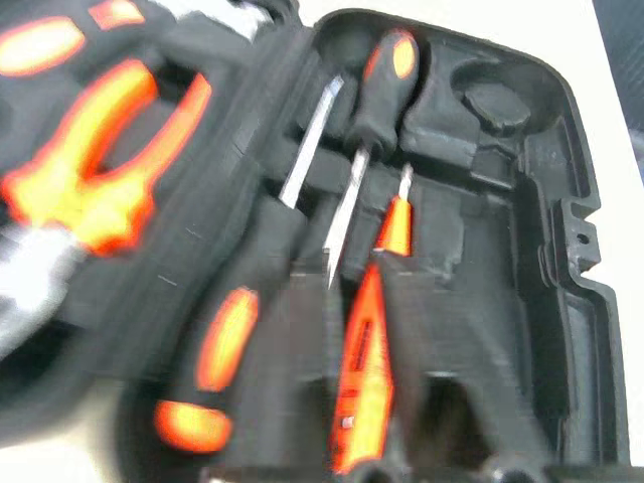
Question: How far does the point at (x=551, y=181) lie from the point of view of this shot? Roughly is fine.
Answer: About 17 cm.

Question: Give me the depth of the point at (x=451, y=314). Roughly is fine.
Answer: About 7 cm.

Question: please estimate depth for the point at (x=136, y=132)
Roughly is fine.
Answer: About 16 cm.

